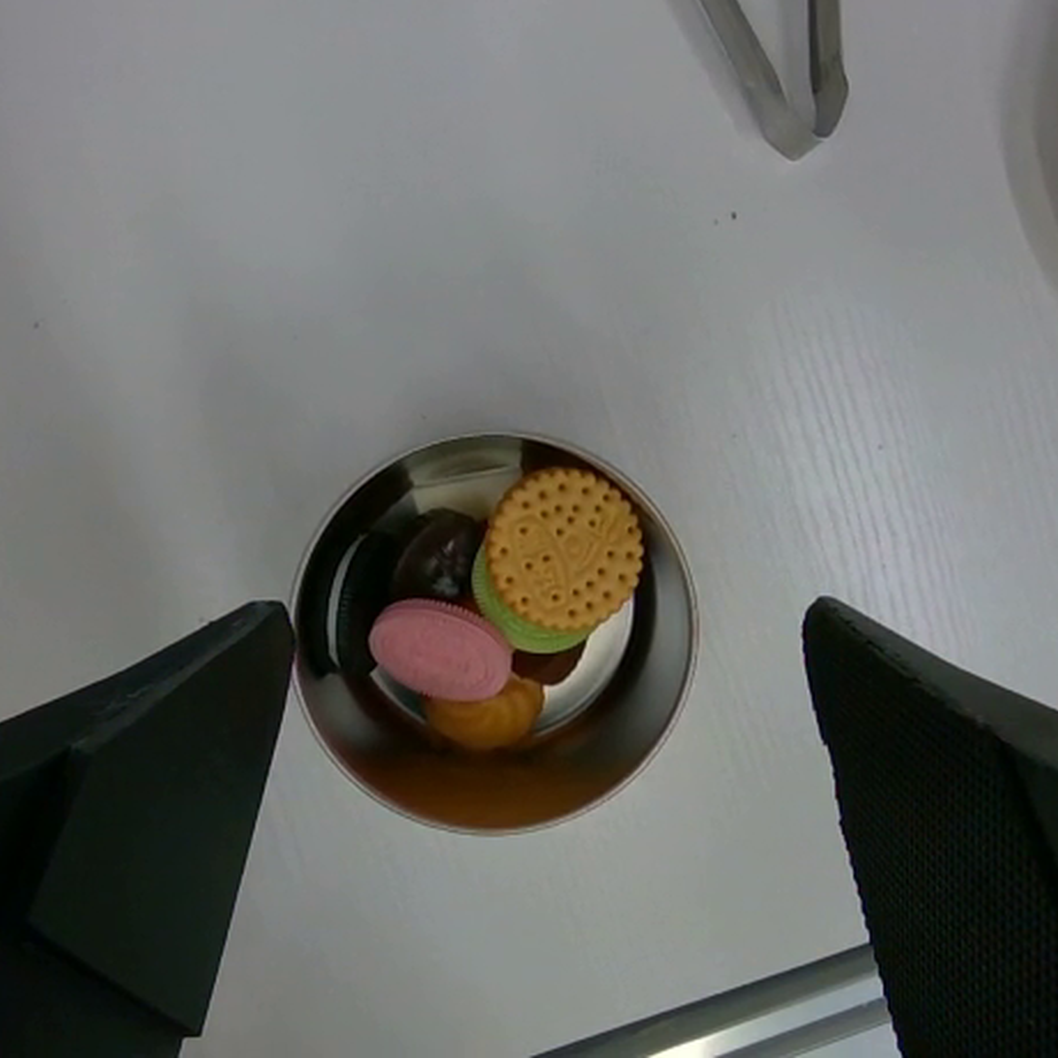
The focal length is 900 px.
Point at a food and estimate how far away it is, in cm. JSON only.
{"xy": [484, 725], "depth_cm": 29.2}
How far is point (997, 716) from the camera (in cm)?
9.5
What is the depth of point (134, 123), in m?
0.30
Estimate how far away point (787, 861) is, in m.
0.33
